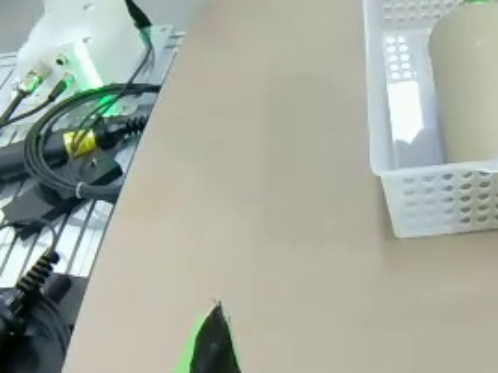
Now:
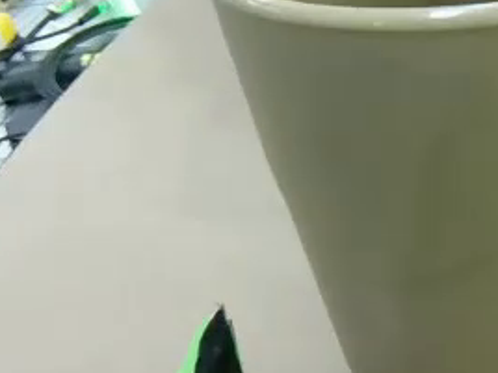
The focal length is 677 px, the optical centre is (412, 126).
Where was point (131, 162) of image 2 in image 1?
[209, 282]
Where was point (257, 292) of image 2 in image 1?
out of view
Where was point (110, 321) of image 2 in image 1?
out of view
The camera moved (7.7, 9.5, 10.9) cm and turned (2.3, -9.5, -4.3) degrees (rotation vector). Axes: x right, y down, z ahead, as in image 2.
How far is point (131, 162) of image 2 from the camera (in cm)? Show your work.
In image 1: (209, 282)
Lens distortion: too large to triangulate
Estimated depth ≈ 33.5 cm
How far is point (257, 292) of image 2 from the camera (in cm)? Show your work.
In image 1: out of view, so can't triangulate
Estimated depth ≈ 25.5 cm
